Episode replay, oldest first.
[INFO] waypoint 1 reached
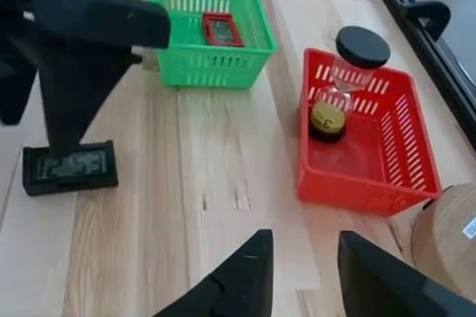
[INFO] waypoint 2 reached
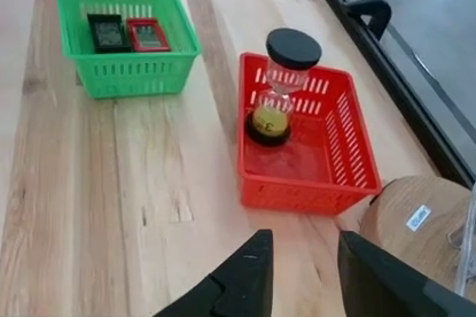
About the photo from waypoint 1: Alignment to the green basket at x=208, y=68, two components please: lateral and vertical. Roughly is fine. 0.07 metres to the left and 0.03 metres up
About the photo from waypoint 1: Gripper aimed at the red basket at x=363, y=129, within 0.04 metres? No
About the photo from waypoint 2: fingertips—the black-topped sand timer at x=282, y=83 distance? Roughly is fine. Approx. 0.24 metres
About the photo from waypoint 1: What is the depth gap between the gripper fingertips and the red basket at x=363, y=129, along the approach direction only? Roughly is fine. Approx. 0.29 metres
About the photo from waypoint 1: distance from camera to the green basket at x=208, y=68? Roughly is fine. Approx. 0.35 metres
